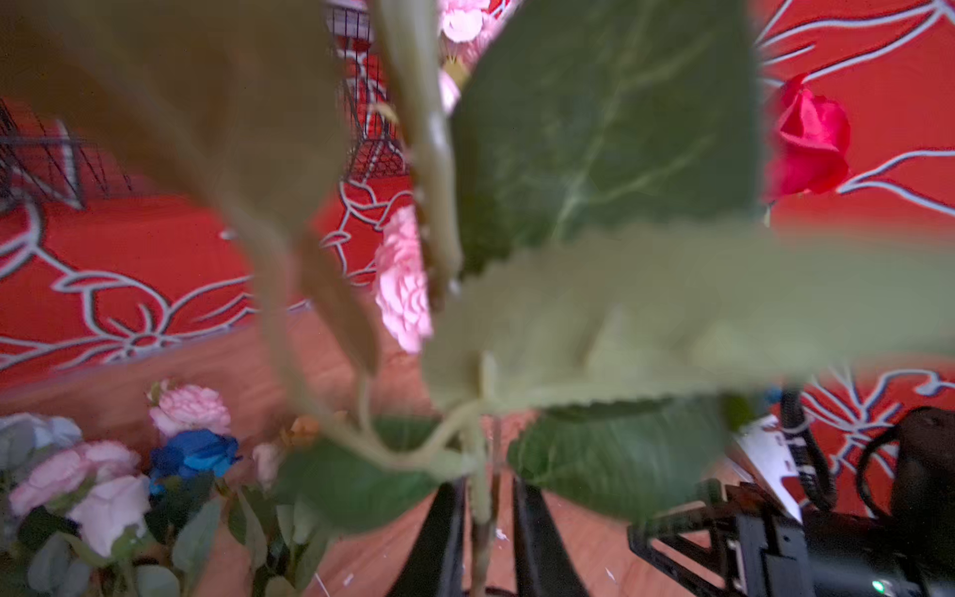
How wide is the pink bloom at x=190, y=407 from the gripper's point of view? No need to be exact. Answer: 0.04 m
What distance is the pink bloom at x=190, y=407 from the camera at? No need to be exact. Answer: 0.35 m
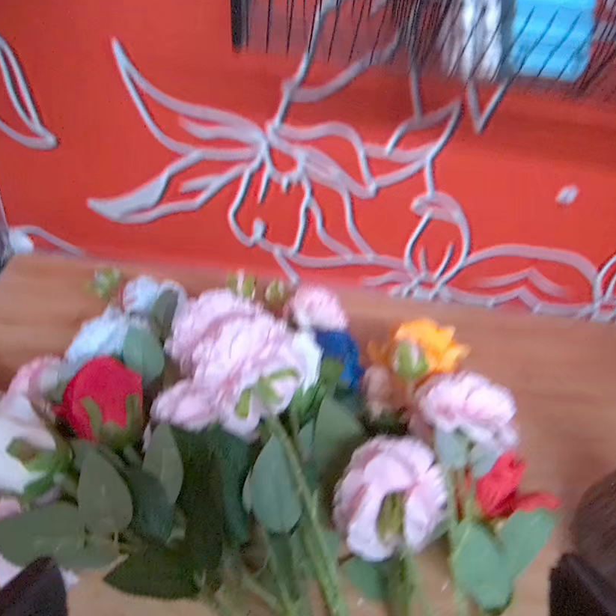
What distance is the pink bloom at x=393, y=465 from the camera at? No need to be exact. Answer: 0.34 m
